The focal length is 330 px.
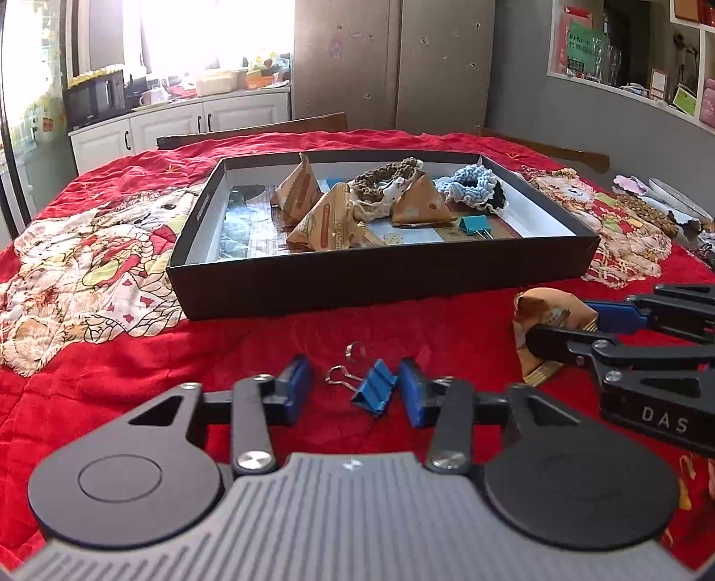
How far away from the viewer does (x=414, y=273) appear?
7.87 inches

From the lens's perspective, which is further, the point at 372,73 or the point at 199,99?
the point at 199,99

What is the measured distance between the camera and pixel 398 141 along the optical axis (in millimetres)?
544

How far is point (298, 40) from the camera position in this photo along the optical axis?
106.3 centimetres

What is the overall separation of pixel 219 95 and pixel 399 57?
0.92m

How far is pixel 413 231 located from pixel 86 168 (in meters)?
2.10

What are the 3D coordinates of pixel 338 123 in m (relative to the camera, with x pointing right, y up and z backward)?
(-0.036, 0.379, -0.722)

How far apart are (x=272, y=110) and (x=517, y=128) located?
1.21 metres

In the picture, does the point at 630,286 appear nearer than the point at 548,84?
Yes

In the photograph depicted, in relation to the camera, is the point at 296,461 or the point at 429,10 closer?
the point at 296,461

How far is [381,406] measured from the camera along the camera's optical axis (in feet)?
0.48

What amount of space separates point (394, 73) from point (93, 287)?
55.28 inches

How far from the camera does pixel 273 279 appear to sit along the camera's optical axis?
7.21 inches

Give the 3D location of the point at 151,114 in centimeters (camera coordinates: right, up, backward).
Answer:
(-108.2, 90.5, -136.9)

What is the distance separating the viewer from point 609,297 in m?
0.22

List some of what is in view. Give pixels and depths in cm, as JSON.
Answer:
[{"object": "teal binder clip", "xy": [475, 224], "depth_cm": 27.7}, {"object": "black tray", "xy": [384, 282], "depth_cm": 19.9}, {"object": "red patterned cloth", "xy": [90, 268], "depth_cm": 23.1}, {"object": "blue binder clip", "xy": [373, 393], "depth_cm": 15.0}]

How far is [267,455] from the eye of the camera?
0.208 ft

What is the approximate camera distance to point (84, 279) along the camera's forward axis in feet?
0.72
